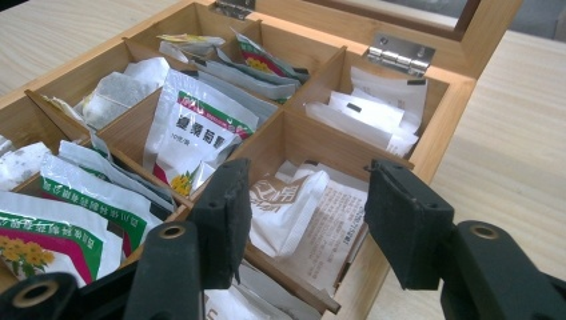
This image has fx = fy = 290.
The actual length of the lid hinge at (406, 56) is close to four centimetres.
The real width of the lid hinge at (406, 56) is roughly two centimetres.
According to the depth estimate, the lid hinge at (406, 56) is eighteen centimetres from the camera.
